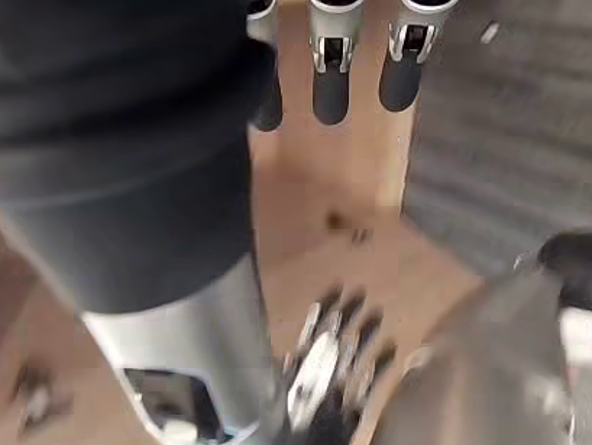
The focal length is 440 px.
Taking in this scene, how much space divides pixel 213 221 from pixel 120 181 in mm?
23

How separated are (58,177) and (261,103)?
3.4cm

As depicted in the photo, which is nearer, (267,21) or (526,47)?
(267,21)

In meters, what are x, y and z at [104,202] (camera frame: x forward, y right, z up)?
(0.074, -0.032, 0.003)

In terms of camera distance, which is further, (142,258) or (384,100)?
(384,100)

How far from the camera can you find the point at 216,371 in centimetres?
12.6

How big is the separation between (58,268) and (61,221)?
1.4cm

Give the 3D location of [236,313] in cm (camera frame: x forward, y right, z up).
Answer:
(11.6, -1.6, -2.4)

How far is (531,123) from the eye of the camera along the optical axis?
0.641 meters

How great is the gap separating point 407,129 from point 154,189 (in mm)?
782

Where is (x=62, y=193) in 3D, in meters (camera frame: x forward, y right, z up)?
(0.068, -0.036, 0.005)

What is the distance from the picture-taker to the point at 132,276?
0.292ft

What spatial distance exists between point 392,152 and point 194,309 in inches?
29.68

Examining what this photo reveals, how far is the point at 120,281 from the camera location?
3.50 inches

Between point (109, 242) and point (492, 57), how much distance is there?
0.705 metres

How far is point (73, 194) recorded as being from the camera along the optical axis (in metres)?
0.069

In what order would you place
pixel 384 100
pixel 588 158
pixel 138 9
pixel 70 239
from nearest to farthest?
1. pixel 138 9
2. pixel 70 239
3. pixel 384 100
4. pixel 588 158

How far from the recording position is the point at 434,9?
0.389 feet

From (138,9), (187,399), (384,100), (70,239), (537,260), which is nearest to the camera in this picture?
(138,9)

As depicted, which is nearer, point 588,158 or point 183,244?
point 183,244

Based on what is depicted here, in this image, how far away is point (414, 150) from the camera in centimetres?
80.5

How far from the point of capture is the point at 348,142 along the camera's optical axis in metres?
0.841

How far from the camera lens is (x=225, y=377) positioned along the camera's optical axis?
131mm
